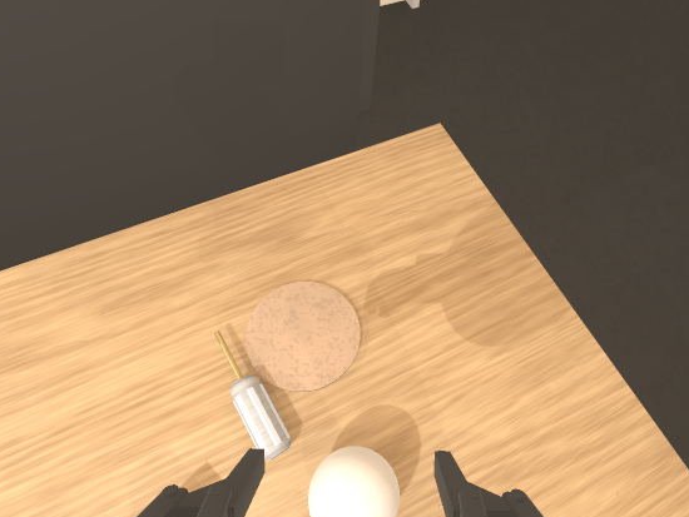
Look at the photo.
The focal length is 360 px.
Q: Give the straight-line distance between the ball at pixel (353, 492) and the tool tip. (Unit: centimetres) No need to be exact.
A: 7
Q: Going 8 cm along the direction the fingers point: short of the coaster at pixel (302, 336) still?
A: Yes
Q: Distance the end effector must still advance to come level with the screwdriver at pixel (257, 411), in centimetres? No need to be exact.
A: 10
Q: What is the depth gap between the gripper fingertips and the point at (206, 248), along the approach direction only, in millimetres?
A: 179
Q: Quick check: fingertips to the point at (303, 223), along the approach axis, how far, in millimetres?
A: 199
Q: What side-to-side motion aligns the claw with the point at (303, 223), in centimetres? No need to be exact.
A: 5 to the left
